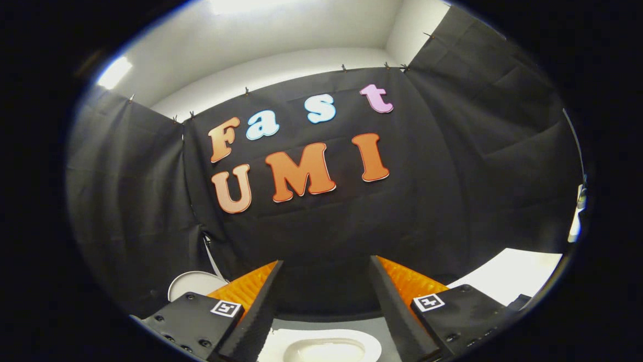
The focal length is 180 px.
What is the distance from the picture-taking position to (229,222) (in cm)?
118.1

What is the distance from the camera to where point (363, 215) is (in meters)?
1.034

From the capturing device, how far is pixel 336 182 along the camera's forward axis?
108.9 centimetres

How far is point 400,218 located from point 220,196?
127.0 centimetres

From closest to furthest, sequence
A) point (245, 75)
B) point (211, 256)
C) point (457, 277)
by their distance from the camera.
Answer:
point (457, 277) < point (211, 256) < point (245, 75)

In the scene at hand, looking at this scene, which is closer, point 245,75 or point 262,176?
point 262,176

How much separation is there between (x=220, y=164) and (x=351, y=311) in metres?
1.640

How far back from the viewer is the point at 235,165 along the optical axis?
3.942 ft

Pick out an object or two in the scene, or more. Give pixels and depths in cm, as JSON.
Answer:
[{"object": "black cloth booth wall", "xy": [452, 166], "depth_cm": 97.6}]

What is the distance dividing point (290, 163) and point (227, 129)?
68.2cm

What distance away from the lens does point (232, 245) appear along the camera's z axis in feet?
3.909

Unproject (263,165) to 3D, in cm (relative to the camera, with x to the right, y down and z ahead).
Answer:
(-38.7, -12.3, 116.3)

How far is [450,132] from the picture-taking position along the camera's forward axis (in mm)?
978

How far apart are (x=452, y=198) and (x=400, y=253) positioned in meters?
0.540

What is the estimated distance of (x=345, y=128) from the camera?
44.72 inches

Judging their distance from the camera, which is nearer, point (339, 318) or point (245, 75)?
point (339, 318)

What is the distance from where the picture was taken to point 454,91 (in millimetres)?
876

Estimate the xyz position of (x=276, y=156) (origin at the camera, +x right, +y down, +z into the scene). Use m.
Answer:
(-0.298, -0.191, 1.156)
